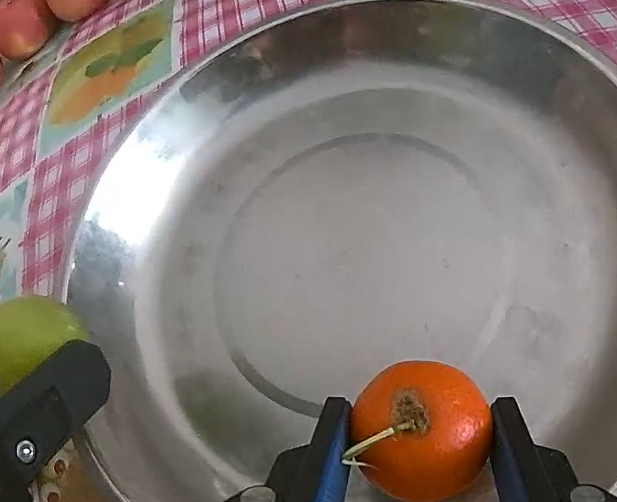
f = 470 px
What's the distance from my viewpoint to the spot at (406, 265) (centimetres)? Reply in plain English.
I'd estimate 16.1 cm.

What's the distance from my viewpoint to the spot at (580, 321) (centimetres)? Reply in plain English.
I'd estimate 12.9 cm.

What's the distance from my viewpoint to the spot at (116, 140) (centimetres)? Reply in plain English.
I'd estimate 19.9 cm.

What's the distance from my viewpoint to the spot at (574, 283) (centimetres)? Reply in plain English.
I'd estimate 13.5 cm.

What's the distance from my viewpoint to the spot at (455, 255) (centimetres)? Reply in plain English.
I'd estimate 15.7 cm.

What's the distance from my viewpoint to the spot at (63, 391) (centimetres)? Reply in plain English.
I'd estimate 10.3 cm.

Tell me the distance from the viewpoint to the spot at (425, 75). (in centimetres) Reply in plain English.
The spot at (425, 75) sits about 18.9 cm away.

Give me the direct distance from the spot at (406, 265) to the spot at (580, 321). (in centimetres) Reply in plain English.
Estimated: 6.3 cm.

